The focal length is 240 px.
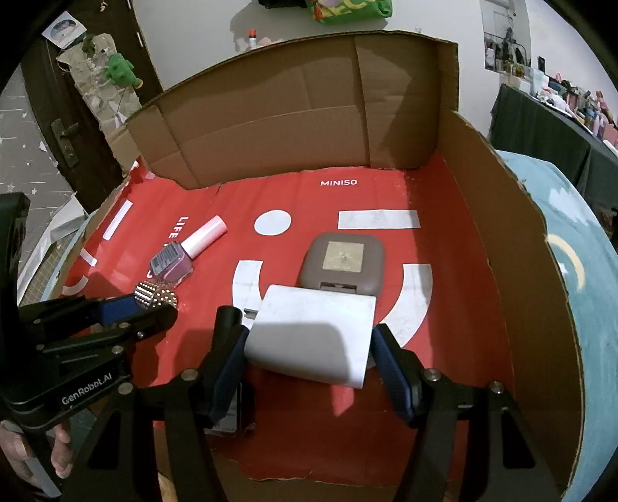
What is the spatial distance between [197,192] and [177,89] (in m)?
0.14

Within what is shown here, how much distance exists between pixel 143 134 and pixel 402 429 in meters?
0.37

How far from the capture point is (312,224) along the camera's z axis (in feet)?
0.62

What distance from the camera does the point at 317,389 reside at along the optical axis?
0.371ft

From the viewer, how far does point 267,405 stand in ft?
0.37

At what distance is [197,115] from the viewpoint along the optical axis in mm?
189

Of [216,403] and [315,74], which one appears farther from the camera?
[315,74]

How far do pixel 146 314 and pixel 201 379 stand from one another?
89mm

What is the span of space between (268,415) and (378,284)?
94 millimetres

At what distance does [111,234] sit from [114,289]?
2.76 inches

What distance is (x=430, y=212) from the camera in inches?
6.62

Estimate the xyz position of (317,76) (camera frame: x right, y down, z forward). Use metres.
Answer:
(0.007, -0.161, 0.150)

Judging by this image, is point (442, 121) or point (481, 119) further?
point (481, 119)

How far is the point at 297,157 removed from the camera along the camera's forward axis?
22.3cm

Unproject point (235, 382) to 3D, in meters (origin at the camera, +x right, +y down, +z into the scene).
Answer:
(-0.031, 0.049, 0.088)

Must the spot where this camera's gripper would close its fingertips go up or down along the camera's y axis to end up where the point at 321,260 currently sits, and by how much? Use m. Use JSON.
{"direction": "up", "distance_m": 0.041}

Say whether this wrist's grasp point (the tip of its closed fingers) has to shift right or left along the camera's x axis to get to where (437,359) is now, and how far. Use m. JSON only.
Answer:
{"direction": "right", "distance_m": 0.068}

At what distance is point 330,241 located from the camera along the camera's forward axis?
148 millimetres

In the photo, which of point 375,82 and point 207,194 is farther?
point 207,194

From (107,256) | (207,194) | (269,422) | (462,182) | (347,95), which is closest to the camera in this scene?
(269,422)

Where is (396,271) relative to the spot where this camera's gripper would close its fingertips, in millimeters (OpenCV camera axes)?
(55, -34, 19)

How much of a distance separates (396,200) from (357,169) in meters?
0.06

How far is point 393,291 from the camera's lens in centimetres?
14.0

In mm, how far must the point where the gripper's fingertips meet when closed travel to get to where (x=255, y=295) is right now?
48

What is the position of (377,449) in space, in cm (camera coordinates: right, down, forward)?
(3.3, 8.9, 8.8)

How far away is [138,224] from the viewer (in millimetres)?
222

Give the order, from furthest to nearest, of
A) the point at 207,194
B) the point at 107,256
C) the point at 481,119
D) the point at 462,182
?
1. the point at 481,119
2. the point at 207,194
3. the point at 107,256
4. the point at 462,182
